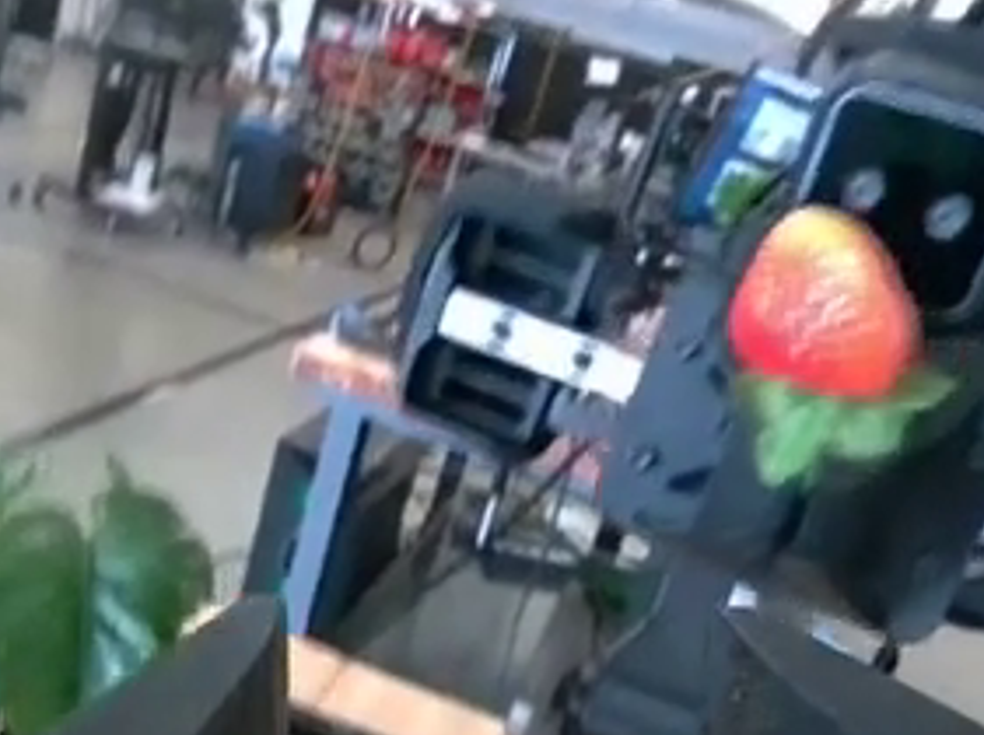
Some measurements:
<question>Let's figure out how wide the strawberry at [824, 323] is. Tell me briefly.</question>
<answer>The strawberry at [824, 323] has a width of 0.023 metres.</answer>
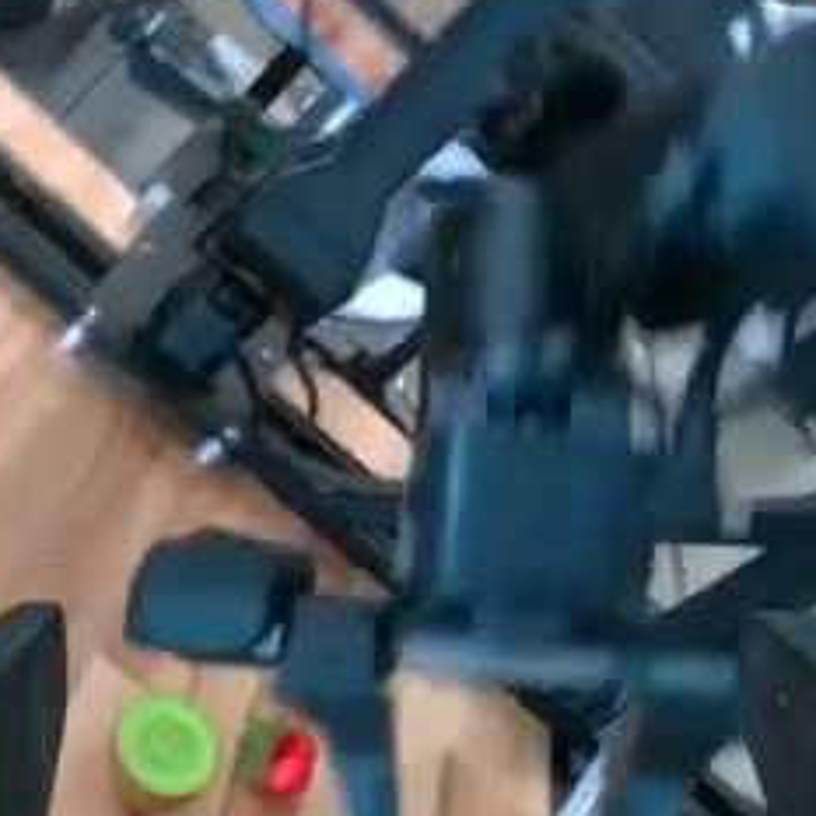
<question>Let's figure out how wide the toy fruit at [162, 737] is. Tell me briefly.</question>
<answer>The toy fruit at [162, 737] has a width of 0.045 metres.</answer>
